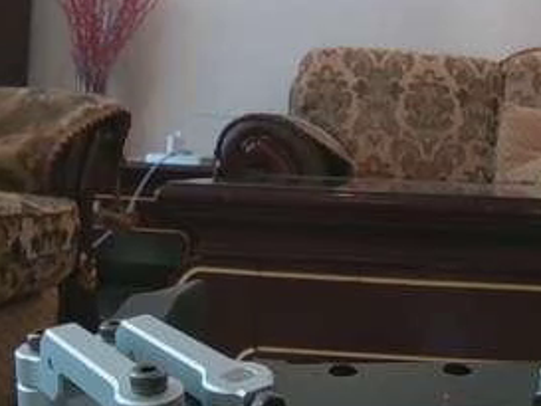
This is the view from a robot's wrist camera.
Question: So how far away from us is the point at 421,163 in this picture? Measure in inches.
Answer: 105.6 inches

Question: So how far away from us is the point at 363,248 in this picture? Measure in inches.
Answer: 37.1 inches

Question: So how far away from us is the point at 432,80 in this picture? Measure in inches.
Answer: 107.4 inches

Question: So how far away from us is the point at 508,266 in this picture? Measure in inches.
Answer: 36.2 inches

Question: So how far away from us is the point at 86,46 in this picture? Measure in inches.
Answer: 120.4 inches

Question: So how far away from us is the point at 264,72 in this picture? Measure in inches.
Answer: 123.0 inches

